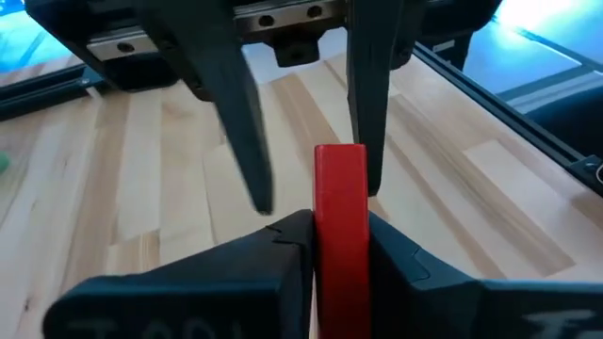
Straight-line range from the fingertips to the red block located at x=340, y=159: 3 centimeters.
